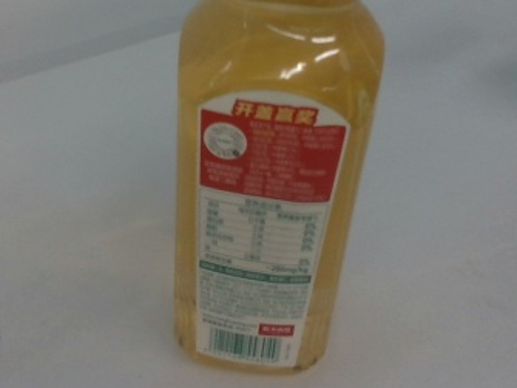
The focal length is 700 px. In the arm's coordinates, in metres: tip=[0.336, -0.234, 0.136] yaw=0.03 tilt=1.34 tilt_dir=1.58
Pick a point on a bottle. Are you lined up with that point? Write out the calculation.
Bottle: pixel (270, 127)
Where the gripper would land if lowered vertically: below the picture
Offset right in the picture: about 0.007 m
Offset up in the picture: about 0.074 m
Picture right, in the arm's axes = (cos(yaw), sin(yaw)) = (cos(0.03), sin(0.03)) = (1.000, 0.030)
Picture up, in the arm's axes = (-sin(yaw), cos(yaw)) = (-0.030, 1.000)
Move = offset right * picture right + offset up * picture up = 0.007 * (1.000, 0.030) + 0.074 * (-0.030, 1.000) = (0.005, 0.074) m
New position = tip + move = (0.336, -0.234) + (0.005, 0.074) = (0.341, -0.160) m
Distance to move = sqrt(0.005^2 + 0.074^2) = 0.074 m
Lined up (within 0.02 m)? 0.074 >= 0.02, so no
